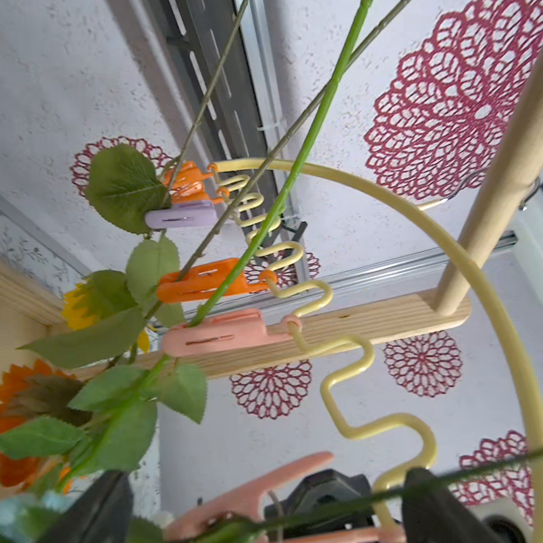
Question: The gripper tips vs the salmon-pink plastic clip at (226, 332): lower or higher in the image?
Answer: Lower.

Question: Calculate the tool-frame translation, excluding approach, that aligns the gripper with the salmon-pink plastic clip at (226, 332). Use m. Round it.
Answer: Left by 0.03 m, down by 0.03 m.

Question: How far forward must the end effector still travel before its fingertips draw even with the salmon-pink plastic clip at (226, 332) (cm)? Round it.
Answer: Approx. 11 cm.

